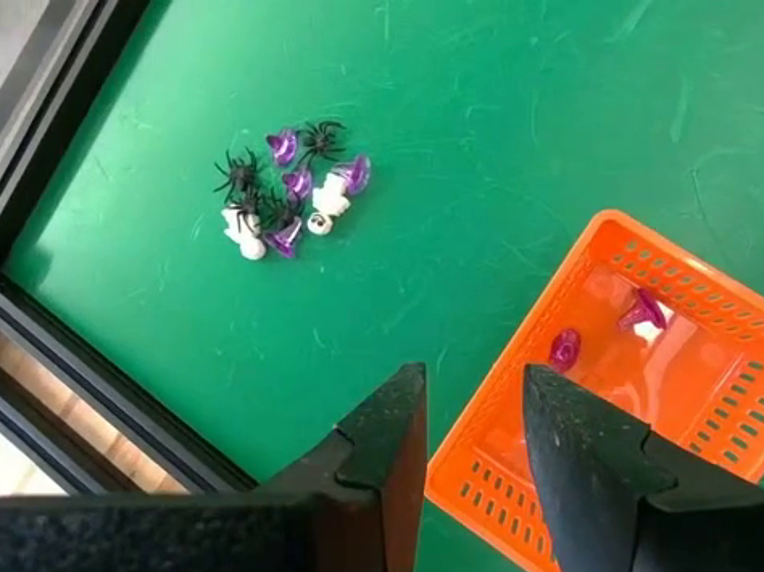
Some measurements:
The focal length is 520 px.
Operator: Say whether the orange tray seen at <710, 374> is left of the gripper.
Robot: no
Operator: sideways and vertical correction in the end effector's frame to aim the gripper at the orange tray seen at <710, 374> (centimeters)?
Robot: 13.2 right; 7.3 down
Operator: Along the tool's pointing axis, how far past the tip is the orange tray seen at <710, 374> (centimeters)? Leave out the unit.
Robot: 13.8
